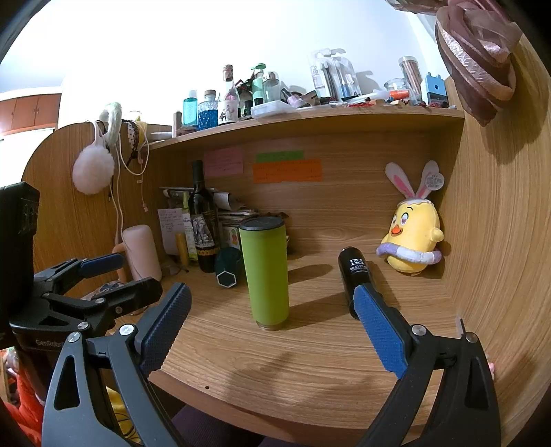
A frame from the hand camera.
Relative to the camera, the point at [117, 146] sits at a depth of 403 mm.
The camera is separated from the point at [219, 308] by 394 mm.
The camera sees the point at [213, 120] at a depth of 434 mm.
Taking depth into account, the point at [315, 217] and the point at [413, 161] are 330 mm apart.
Comparing how far the point at [157, 149] and the point at [176, 197] are from the camera, the nearer is the point at [157, 149].
Between the point at [176, 197] and the point at [157, 149], the distance is 161 mm.
As far as I can tell, the point at [413, 161] is 459 mm from the camera.
